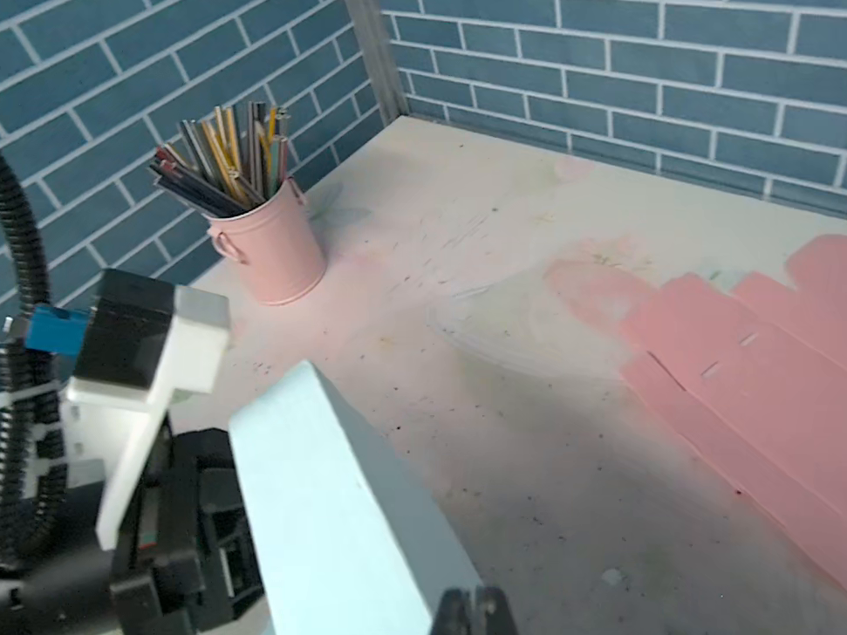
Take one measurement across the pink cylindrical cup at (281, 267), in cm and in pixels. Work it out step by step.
True span ~ 10.6 cm
Edge pixels: (254, 210), (296, 299)
Span in the image = sqrt((296 - 254)**2 + (299 - 210)**2) = 98 px
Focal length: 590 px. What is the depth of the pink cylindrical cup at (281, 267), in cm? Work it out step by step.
Distance from the camera = focal length * true span / span in the image = 590 * 10.6 / 98 = 63.8 cm
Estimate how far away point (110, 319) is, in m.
0.204
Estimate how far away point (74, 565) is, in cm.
22.1
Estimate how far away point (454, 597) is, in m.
0.091
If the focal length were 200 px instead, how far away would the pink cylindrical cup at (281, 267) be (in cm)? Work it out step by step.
Distance from the camera = focal length * true span / span in the image = 200 * 10.6 / 98 = 21.6 cm
